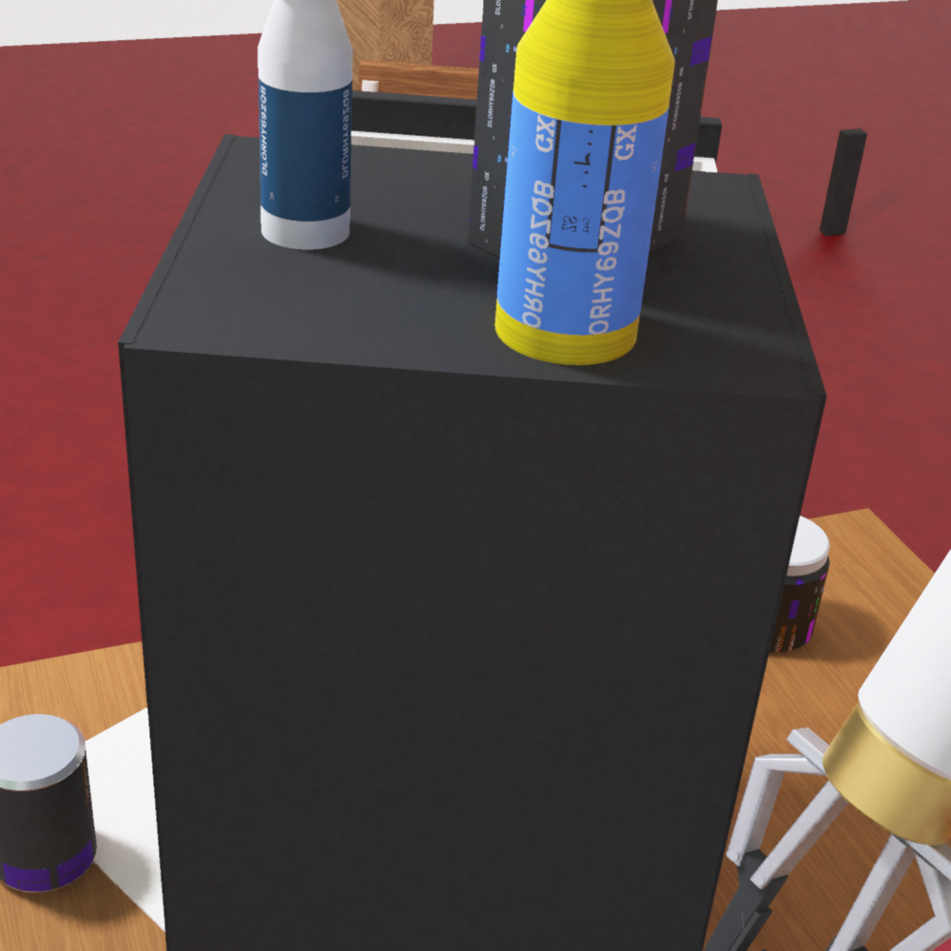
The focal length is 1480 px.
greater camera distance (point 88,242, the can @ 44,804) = point 88,242
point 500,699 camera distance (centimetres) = 74.3
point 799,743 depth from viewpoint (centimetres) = 62.0
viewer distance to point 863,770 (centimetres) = 57.7
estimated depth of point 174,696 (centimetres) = 75.1
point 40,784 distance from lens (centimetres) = 100.2
